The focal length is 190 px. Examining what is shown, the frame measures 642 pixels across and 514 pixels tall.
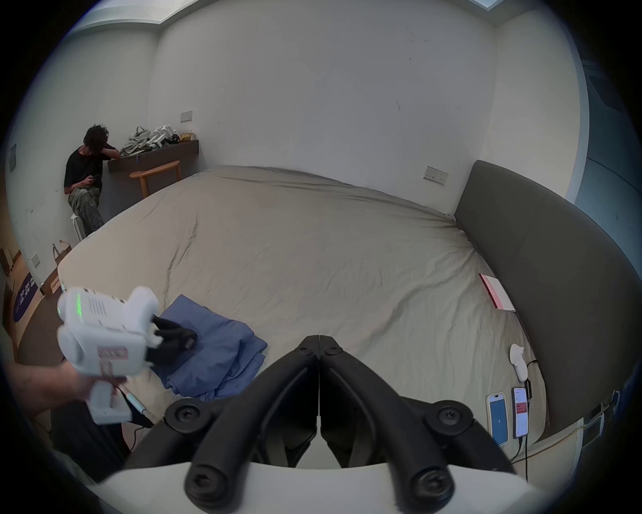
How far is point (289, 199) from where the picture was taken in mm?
933

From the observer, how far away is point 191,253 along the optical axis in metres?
0.512

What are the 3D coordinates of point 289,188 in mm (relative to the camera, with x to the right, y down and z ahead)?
(-190, -413, 1077)

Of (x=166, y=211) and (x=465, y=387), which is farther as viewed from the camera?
(x=166, y=211)

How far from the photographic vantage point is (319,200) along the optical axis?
969mm

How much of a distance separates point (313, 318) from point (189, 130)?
2.015 metres

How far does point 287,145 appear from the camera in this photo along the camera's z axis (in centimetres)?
124.8

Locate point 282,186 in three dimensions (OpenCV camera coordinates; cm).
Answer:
(-23.2, -42.7, 107.9)

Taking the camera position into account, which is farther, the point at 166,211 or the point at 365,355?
the point at 166,211

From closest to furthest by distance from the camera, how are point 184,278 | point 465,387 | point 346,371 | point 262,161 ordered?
1. point 346,371
2. point 465,387
3. point 184,278
4. point 262,161

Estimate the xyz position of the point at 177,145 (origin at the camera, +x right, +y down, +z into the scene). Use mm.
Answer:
(-1210, -941, 1100)

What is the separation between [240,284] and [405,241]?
0.669 m

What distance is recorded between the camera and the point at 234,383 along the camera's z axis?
0.269 m

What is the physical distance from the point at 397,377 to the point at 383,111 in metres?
1.406

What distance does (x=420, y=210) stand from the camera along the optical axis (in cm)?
117.0

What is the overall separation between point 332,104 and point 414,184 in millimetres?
811

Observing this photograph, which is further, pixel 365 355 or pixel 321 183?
pixel 321 183

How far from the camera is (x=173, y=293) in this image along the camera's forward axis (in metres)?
0.388

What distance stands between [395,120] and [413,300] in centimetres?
117.0

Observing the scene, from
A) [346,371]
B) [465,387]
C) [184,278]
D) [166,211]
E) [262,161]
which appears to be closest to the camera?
[346,371]

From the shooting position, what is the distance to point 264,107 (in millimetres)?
1088

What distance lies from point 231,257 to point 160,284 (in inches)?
9.05

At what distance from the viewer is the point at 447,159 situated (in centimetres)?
103.9
